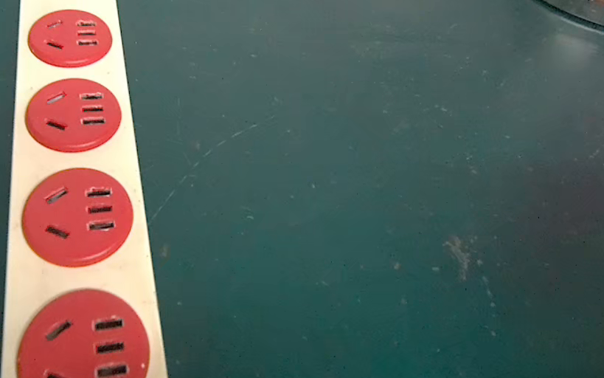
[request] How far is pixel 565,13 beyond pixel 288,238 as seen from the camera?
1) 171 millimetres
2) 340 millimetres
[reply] 1)
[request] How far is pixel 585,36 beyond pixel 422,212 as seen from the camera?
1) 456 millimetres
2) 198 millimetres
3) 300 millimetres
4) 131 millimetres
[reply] 4)
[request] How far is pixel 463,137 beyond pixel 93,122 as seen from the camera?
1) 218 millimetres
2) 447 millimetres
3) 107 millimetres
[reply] 3)
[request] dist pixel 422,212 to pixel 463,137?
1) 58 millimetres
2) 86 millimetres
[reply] 1)
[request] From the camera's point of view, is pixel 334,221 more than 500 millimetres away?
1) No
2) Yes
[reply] 1)
